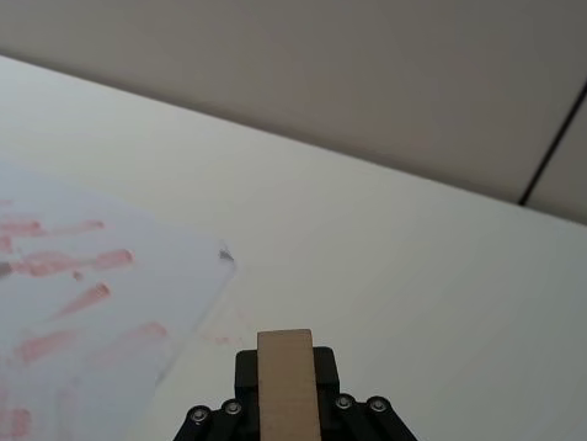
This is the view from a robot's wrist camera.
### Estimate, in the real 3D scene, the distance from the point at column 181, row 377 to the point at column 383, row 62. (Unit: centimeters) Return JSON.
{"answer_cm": 25}

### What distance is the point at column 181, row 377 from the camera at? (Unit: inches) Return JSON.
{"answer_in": 10}

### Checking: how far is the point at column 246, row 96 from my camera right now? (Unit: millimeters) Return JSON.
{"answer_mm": 408}

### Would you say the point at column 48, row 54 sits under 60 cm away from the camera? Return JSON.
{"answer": true}

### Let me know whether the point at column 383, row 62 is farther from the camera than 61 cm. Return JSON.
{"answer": false}

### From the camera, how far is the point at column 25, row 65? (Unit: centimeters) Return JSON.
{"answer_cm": 42}

